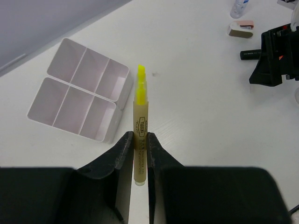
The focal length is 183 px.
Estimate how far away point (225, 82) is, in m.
0.475
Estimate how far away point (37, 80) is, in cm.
53.4
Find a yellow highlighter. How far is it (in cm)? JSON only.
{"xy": [140, 109], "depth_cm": 12.8}
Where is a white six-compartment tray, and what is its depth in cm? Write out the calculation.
Pixel: (70, 109)
Endpoints: (68, 131), (102, 55)
Apparent span = √((102 − 68)² + (131 − 55)²) = 83 px
True span ≈ 19.7 cm
Distance from the camera = focal length × true span ÷ apparent span = 183 × 19.7 ÷ 83 = 43.4 cm
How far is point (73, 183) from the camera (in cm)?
3.7
